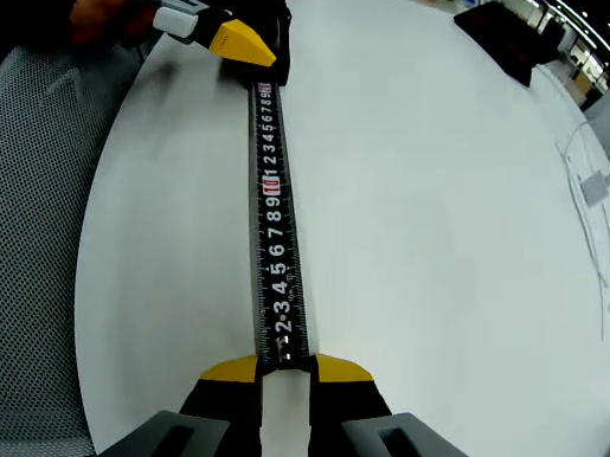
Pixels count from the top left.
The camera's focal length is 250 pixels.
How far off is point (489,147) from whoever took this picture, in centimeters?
Its depth is about 19.5 cm.
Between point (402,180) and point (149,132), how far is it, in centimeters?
About 21.6 cm, straight-line.
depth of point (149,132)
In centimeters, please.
Depth: 18.2 cm.
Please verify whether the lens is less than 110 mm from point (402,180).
No.
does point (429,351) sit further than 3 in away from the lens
Yes.
